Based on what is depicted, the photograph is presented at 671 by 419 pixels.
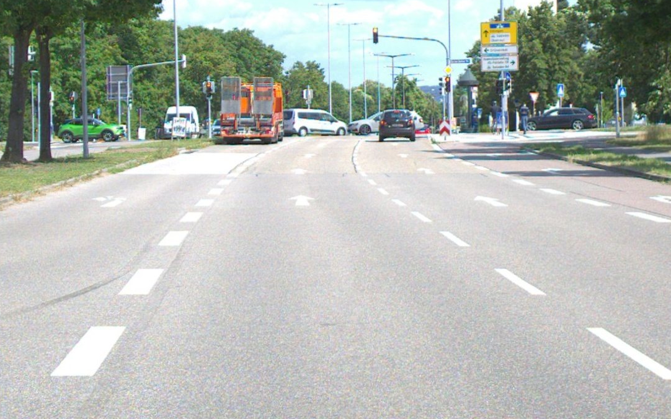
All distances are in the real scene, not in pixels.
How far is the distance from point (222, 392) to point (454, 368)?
6.27ft

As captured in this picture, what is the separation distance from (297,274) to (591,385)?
838 cm

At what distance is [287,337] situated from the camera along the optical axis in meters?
14.6

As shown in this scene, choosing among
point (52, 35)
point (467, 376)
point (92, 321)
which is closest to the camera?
point (467, 376)

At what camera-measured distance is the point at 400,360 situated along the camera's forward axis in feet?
43.5

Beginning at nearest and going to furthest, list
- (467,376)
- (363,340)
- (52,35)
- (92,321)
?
(467,376), (363,340), (92,321), (52,35)

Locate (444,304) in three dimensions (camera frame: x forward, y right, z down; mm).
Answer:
(17224, 883, 757)

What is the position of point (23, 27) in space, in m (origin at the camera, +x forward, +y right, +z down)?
(59.39, -8.75, -5.07)

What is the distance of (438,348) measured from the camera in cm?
1390

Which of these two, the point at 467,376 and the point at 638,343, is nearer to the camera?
the point at 467,376

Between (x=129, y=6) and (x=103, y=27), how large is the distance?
6.50m

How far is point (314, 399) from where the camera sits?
11.2 meters

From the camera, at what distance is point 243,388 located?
11.8m

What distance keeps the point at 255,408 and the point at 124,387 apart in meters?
1.10

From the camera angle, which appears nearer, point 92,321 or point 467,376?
point 467,376

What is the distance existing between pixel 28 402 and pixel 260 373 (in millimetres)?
1816

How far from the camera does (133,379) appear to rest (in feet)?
39.8

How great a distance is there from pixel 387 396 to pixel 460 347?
104 inches

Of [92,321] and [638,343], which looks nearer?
[638,343]

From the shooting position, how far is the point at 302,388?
38.7ft

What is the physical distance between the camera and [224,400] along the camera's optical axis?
11.1 metres

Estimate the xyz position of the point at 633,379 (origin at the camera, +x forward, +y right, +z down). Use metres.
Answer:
(12.39, 1.73, 0.98)

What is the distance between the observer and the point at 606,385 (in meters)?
12.1
